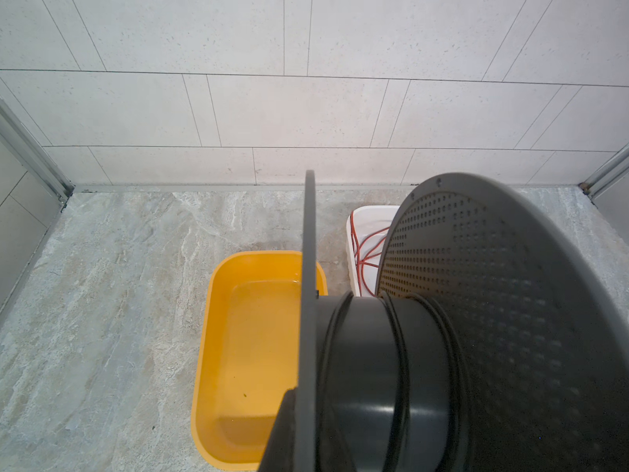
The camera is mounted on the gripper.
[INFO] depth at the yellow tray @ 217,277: 14.4 inches
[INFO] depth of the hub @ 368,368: 3.8 inches
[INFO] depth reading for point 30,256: 18.1 inches
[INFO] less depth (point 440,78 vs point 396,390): Point 396,390
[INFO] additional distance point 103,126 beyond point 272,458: 15.5 inches
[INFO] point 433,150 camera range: 22.6 inches
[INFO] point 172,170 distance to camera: 21.3 inches
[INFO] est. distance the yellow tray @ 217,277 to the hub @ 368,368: 12.4 inches
